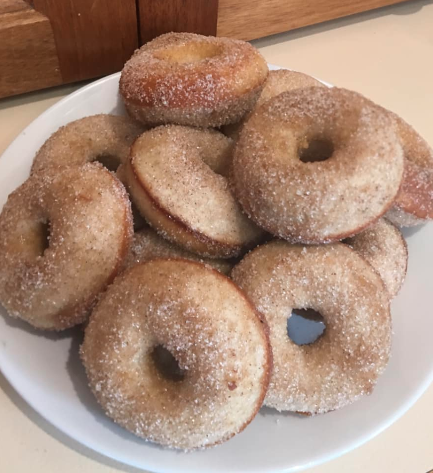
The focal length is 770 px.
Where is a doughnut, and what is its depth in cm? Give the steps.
Position in the image: (192, 346)
Edges: (114, 281), (242, 428)
Size in pixels = √((242 − 114)² + (428 − 281)²) = 195 px
Physical size ≈ 7.8 cm
Depth = focal length × physical size ÷ size in pixels = 770 × 7.8 ÷ 195 = 30.8 cm
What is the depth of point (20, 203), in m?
0.340
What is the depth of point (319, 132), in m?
0.336
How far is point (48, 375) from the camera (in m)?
0.324
